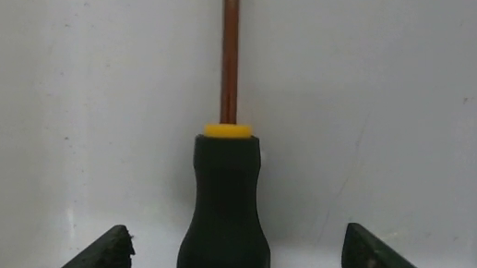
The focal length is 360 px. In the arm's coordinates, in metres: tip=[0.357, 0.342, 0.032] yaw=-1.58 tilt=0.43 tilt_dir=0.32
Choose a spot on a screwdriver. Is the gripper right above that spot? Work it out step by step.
Screwdriver: pixel (224, 254)
Spot straight below the gripper: (237, 244)
Offset right in the image ~ -0.002 m
Offset up in the image ~ 0.000 m
Image right, in the arm's axes = (cos(yaw), sin(yaw)) = (cos(-1.58), sin(-1.58)) = (-0.009, -1.000)
Image up, in the arm's axes = (-sin(yaw), cos(yaw)) = (1.000, -0.009)
Move = offset right * image right + offset up * image up = -0.002 * (-0.009, -1.000) + 0.000 * (1.000, -0.009) = (0.000, 0.002) m
Goal = tip + move = (0.357, 0.342) + (0.000, 0.002) = (0.357, 0.344) m
Distance to move = sqrt(0.000**2 + 0.002**2) = 0.002 m
Lined up (within 0.02 m)? 0.002 < 0.02, so yes
